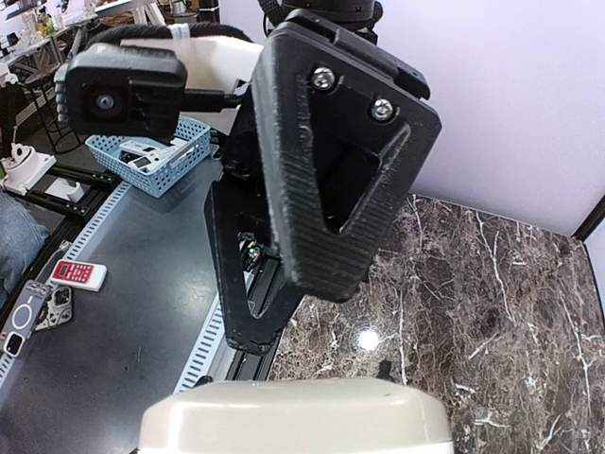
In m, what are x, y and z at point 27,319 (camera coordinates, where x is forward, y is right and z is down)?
(0.464, -0.515, 0.177)

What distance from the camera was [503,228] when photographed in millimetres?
650

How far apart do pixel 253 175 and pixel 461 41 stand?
1.856 feet

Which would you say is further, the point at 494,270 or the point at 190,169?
the point at 190,169

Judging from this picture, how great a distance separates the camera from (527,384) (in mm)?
422

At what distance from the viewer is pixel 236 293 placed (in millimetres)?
119

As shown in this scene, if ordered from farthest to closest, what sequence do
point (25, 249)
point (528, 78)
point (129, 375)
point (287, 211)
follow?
point (25, 249) > point (528, 78) > point (129, 375) > point (287, 211)

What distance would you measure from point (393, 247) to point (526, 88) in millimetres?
430

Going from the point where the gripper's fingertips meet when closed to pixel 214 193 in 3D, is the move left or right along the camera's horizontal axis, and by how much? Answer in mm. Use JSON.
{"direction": "left", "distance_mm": 36}

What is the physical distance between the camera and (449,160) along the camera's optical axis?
2.186 ft

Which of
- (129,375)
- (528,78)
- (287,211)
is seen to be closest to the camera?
(287,211)

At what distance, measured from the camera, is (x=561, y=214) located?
651 mm

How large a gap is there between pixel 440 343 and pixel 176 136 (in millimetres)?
792

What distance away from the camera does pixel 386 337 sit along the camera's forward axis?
19.61 inches

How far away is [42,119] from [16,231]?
2730 millimetres

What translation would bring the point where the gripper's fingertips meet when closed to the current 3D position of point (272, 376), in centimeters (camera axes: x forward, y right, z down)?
(36.3, -3.2, 17.4)

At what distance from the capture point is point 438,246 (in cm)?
61.7

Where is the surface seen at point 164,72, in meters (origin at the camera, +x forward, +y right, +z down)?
(0.101, -0.046, -0.056)

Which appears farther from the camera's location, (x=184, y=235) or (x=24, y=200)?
(x=24, y=200)

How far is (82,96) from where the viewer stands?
0.325 ft

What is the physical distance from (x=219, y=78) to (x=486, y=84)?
60.9 centimetres

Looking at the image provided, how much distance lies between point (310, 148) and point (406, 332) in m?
0.499

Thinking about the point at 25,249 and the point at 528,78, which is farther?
the point at 25,249

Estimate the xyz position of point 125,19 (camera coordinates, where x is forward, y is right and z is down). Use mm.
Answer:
(2357, -1605, -1983)

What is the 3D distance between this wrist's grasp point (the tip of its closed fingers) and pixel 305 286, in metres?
0.047

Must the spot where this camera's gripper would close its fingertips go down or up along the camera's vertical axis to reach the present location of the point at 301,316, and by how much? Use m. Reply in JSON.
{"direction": "down", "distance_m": 0.094}

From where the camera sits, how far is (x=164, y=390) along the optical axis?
43.0 cm
